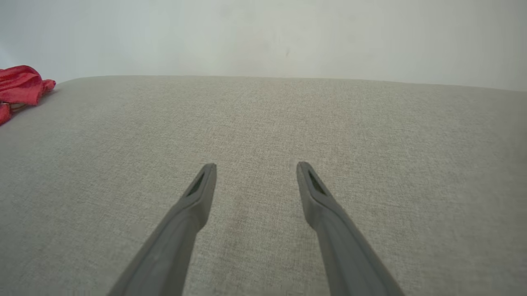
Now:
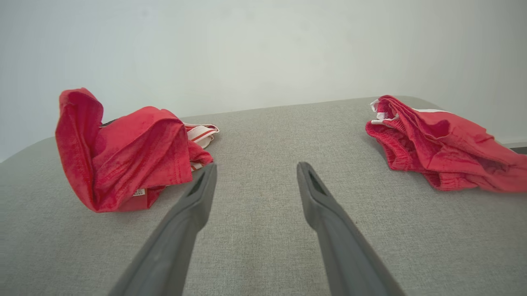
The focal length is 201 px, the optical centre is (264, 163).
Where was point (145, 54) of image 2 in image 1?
out of view
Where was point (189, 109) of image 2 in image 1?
[231, 65]
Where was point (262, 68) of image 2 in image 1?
[341, 19]
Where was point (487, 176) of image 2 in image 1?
out of view
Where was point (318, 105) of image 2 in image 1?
[427, 87]
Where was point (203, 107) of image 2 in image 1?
[249, 65]
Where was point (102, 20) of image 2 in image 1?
out of view
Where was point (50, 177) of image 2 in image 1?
[42, 137]
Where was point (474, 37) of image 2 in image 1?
out of view
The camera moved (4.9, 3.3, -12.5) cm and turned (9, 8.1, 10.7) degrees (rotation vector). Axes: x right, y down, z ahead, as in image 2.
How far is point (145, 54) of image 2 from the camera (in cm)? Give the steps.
Match in image 1: out of view, so can't triangulate
Depth: about 56.5 cm
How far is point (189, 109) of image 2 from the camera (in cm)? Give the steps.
Match in image 1: (231, 65)
Lens distortion: small
Without the rotation = (231, 65) rotated by (-9, -8.1, -10.7) degrees = (189, 109)
Parallax in x = 189 - 189 = 0 px, too small to triangulate
Depth: about 65.2 cm
